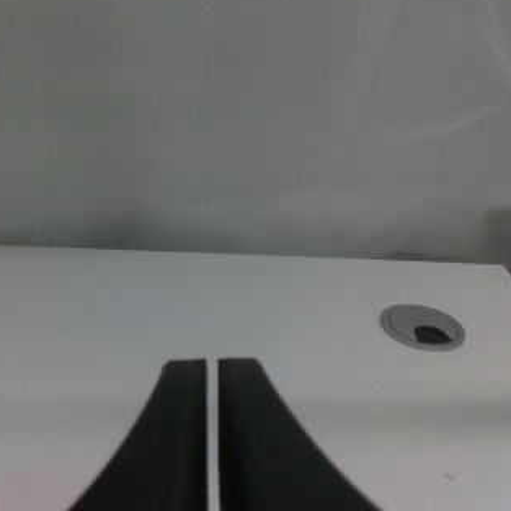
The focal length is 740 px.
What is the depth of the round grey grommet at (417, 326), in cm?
49.6
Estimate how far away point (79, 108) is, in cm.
56.5
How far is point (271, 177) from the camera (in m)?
0.615
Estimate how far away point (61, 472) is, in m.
0.371
